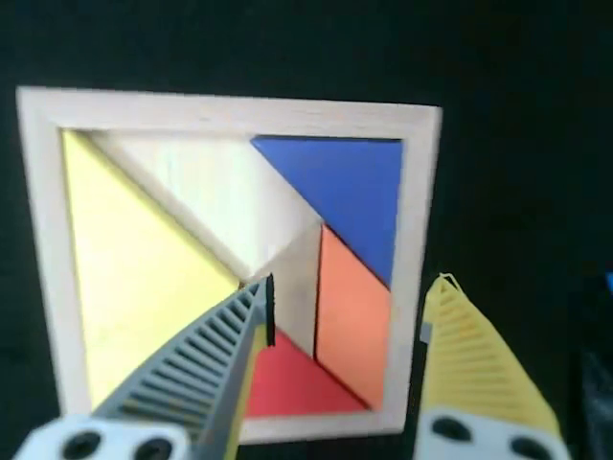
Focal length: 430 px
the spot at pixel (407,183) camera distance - 14.5 centimetres
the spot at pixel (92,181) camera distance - 13.3 centimetres
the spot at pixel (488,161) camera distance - 14.8 centimetres
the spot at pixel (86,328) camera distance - 14.3 centimetres
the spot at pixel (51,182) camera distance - 13.2 centimetres
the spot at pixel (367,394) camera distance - 16.1 centimetres
